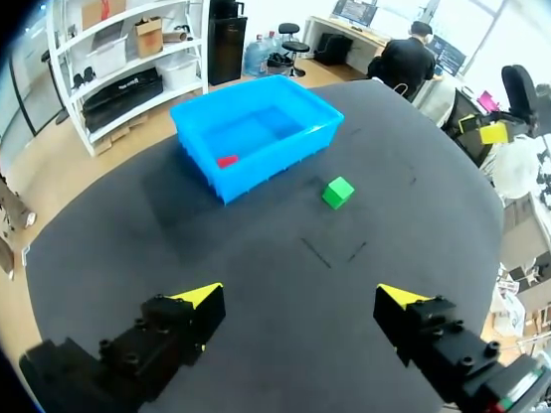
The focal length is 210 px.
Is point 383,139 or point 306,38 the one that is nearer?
point 383,139

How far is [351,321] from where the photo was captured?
0.22 metres

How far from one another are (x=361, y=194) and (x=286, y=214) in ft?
0.43

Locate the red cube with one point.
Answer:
[227, 160]

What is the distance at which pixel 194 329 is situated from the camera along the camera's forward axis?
73mm

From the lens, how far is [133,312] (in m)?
0.19

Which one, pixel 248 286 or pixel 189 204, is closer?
pixel 248 286

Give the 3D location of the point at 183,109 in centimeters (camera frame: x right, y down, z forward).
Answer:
(-14.4, -14.7, 27.5)

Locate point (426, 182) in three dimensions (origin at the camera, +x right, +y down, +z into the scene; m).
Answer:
(0.318, -0.055, 0.360)

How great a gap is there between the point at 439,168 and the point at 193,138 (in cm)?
53.2

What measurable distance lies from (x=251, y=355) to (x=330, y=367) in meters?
0.09

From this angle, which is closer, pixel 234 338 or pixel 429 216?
pixel 234 338

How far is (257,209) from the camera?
280 mm

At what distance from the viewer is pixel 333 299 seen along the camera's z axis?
22.9 centimetres

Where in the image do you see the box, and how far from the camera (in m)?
[256, 132], 0.352 m

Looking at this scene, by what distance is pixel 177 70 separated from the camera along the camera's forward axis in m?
1.24

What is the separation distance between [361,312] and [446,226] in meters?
0.26

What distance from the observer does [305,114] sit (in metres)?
0.36

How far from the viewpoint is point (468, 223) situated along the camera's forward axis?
1.055ft
